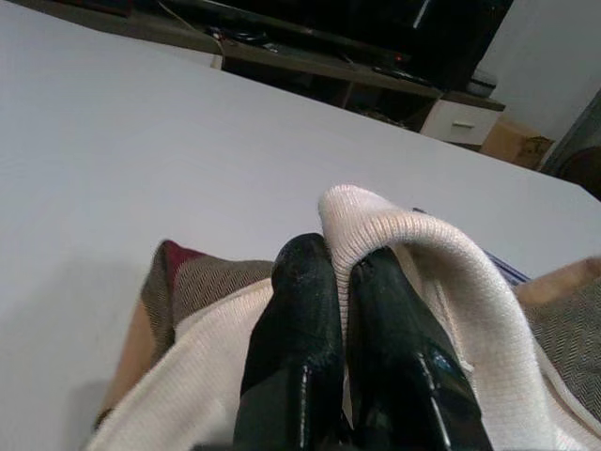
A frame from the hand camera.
Q: ok so the spot at [95, 327] and the spot at [85, 239], which one is further away from the camera in this shot
A: the spot at [85, 239]
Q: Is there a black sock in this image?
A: no
Q: Between the spot at [544, 421] and the spot at [441, 351], what's the distance in mm? A rough figure will do.
A: around 34 millimeters
